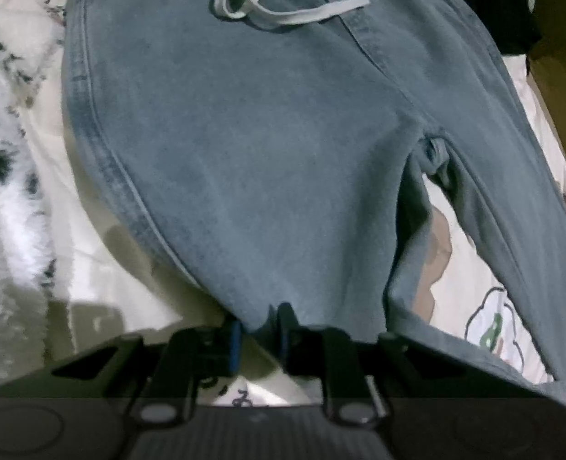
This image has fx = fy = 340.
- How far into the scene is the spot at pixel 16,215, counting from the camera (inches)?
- about 4.1 inches
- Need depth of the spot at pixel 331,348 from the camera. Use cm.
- about 8.5 centimeters
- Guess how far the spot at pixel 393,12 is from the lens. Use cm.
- about 28.8 centimeters
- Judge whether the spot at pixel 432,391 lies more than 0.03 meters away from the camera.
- yes
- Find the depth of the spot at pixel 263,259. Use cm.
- about 18.7 centimeters
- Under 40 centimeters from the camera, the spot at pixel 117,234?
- yes
